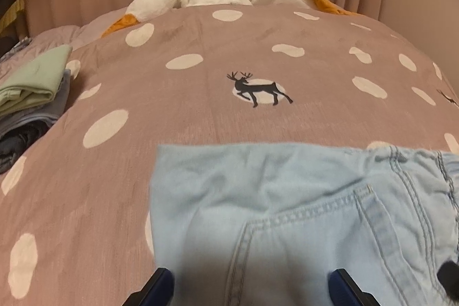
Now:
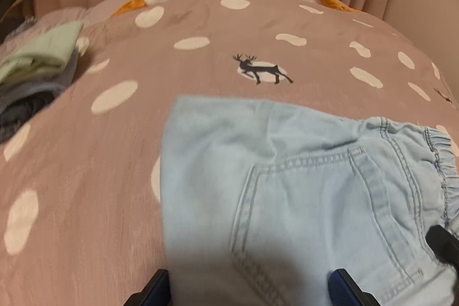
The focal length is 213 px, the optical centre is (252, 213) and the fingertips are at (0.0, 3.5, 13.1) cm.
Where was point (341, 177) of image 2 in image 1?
[346, 225]
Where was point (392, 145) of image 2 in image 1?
[403, 181]
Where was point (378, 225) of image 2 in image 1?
[389, 272]
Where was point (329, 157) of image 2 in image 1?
[332, 204]
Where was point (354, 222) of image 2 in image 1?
[360, 273]
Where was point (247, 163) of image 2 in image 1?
[241, 220]
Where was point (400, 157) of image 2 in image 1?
[412, 194]
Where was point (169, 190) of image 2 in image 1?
[161, 254]
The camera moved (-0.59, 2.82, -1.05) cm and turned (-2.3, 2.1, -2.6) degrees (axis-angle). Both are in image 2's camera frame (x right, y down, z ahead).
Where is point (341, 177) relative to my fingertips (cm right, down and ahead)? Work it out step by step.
Same point in image 1: (346, 225)
Lens distortion: too large to triangulate
Estimated depth ≈ 12.6 cm
Right of the camera ≈ 5.7 cm
Down from the camera ≈ -2.3 cm
From the fingertips = (right, down, depth) - fingertips = (5.7, -2.3, 12.6) - (0.0, 3.5, 13.1) = (5.7, -5.8, -0.5) cm
Is that point where the fingertips would close? no
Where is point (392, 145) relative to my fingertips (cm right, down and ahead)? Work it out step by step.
Same point in image 1: (403, 181)
Lens distortion: too large to triangulate
Estimated depth ≈ 12.8 cm
Right of the camera ≈ 10.5 cm
Down from the camera ≈ -5.0 cm
From the fingertips = (right, down, depth) - fingertips = (10.5, -5.0, 12.8) - (0.0, 3.5, 13.1) = (10.5, -8.5, -0.3) cm
Is that point where the fingertips would close? no
